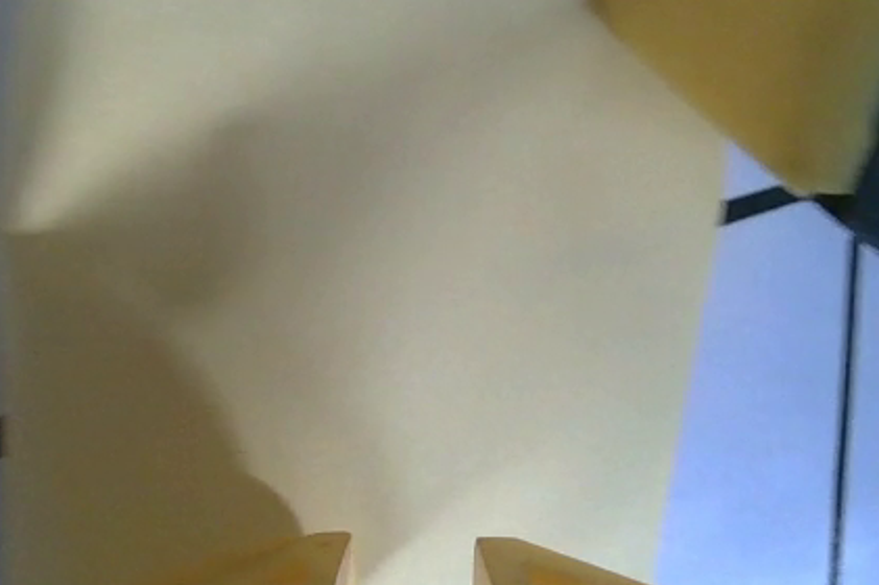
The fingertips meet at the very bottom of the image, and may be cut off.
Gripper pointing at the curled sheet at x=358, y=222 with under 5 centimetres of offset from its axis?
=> yes
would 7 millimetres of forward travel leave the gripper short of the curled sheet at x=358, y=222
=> yes
